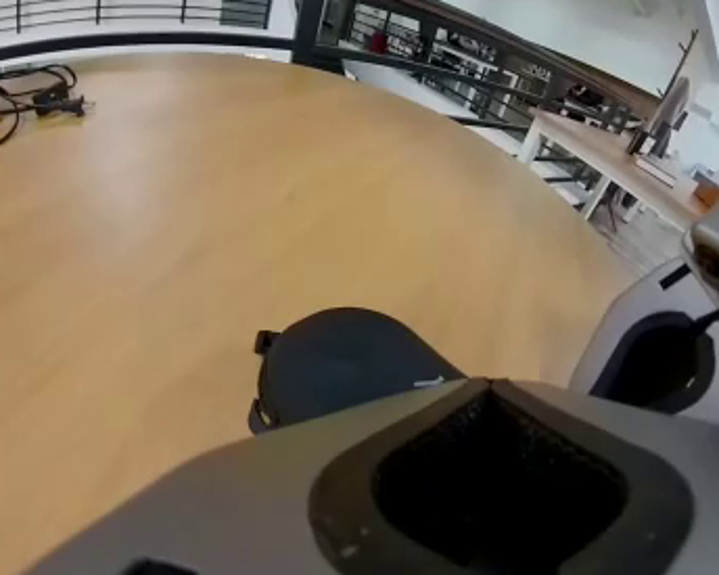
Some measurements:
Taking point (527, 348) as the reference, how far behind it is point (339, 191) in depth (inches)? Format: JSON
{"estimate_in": 3.9}
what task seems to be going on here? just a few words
unclear, maybe handling a dark rounded object
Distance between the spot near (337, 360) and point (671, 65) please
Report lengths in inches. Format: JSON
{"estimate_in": 241.8}
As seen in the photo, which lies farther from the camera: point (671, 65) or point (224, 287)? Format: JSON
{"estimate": "point (671, 65)"}
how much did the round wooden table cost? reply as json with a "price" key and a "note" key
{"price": null, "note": "can't tell from the photo"}
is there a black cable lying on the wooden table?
yes, at the far left
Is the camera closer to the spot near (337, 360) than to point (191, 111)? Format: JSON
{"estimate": true}
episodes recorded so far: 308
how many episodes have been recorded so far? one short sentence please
308 episodes have been recorded so far.
